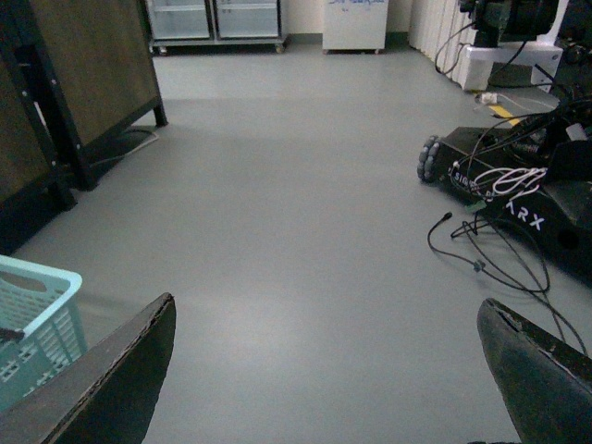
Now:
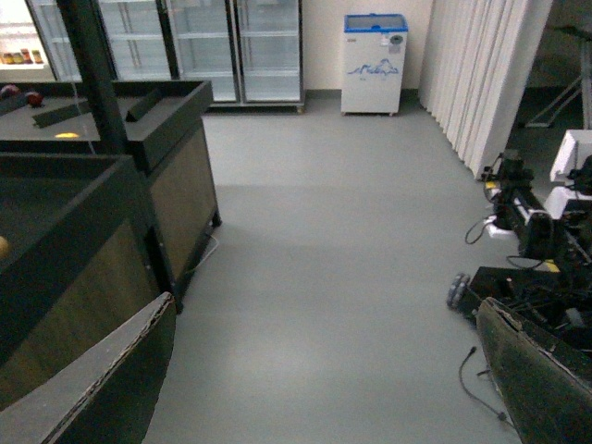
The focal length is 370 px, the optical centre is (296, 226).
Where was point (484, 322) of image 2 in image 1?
on the gripper
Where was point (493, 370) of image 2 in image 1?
on the gripper
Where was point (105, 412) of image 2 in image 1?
on the gripper
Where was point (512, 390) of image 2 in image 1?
on the gripper
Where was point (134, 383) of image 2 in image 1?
on the gripper
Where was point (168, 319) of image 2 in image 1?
on the gripper
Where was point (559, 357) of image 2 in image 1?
on the gripper
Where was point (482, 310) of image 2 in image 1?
on the gripper
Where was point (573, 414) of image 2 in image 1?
on the gripper
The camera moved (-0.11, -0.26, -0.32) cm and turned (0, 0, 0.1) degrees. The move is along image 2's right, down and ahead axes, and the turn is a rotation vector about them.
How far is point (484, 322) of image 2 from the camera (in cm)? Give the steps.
In image 1: it moves with the camera, so can't triangulate
Estimated depth ≈ 9.8 cm
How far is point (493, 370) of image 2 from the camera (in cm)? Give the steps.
In image 1: it moves with the camera, so can't triangulate
Estimated depth ≈ 9.3 cm
